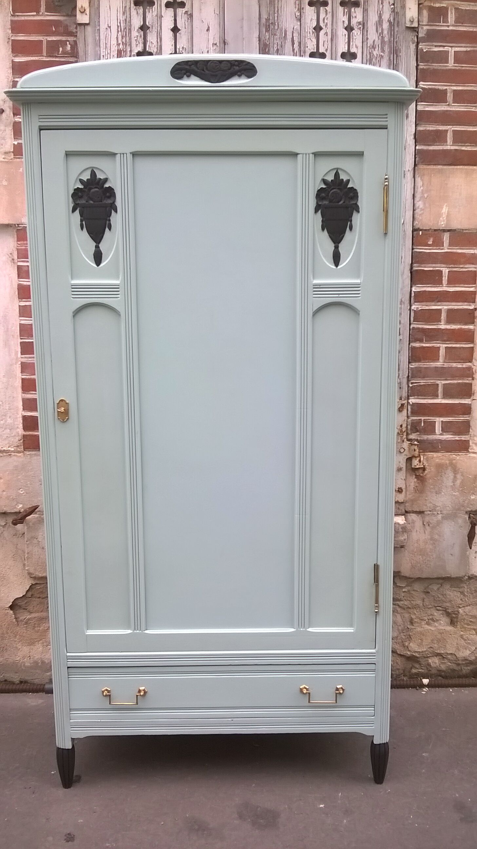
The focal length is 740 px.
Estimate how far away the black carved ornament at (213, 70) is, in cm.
192.3
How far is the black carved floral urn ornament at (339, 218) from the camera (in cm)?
199.8
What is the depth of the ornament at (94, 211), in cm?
200.0
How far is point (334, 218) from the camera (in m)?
1.99
